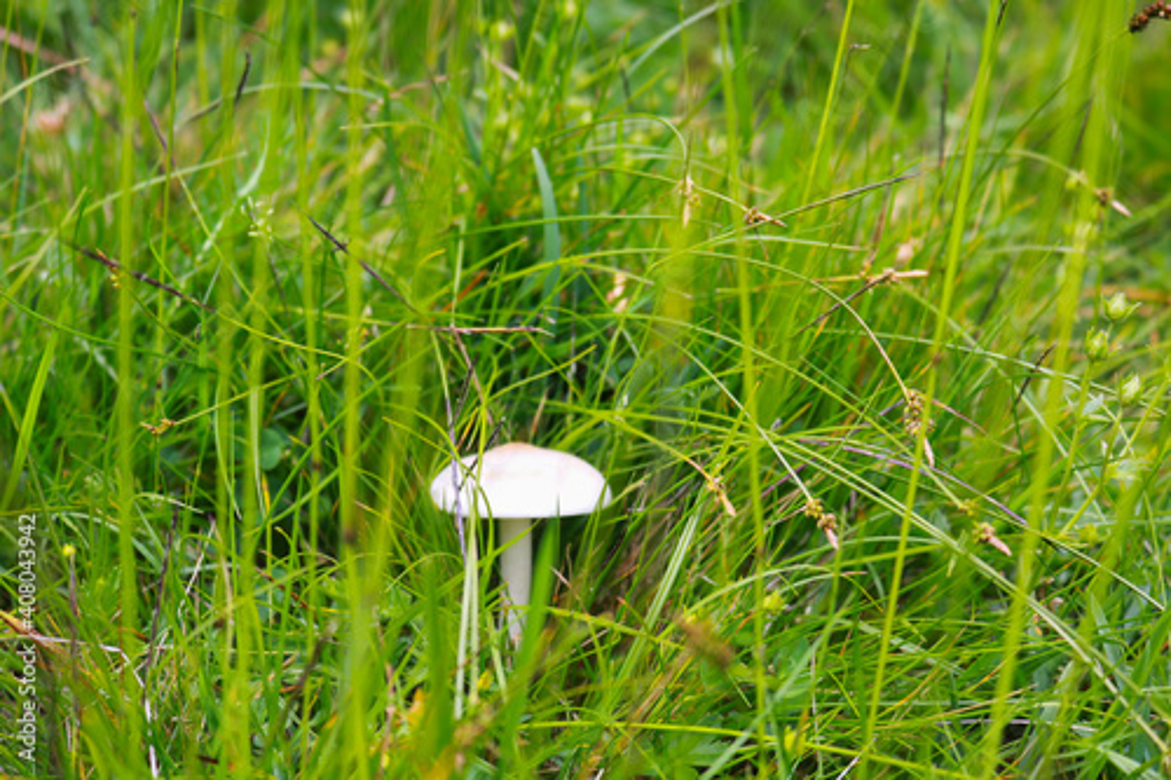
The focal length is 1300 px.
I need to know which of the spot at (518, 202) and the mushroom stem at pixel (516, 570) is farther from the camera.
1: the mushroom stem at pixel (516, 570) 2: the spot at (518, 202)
2: the spot at (518, 202)
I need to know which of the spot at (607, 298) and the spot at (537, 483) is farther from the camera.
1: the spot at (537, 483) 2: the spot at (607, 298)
2: the spot at (607, 298)
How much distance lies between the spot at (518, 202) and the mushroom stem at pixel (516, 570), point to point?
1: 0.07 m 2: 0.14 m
2: 0.14 m
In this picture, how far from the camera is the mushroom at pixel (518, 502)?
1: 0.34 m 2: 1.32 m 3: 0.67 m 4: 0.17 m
1: 0.34 m
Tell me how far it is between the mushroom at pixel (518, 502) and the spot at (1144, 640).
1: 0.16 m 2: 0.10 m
1: 0.16 m
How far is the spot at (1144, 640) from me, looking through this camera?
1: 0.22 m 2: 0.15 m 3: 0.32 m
3: 0.32 m
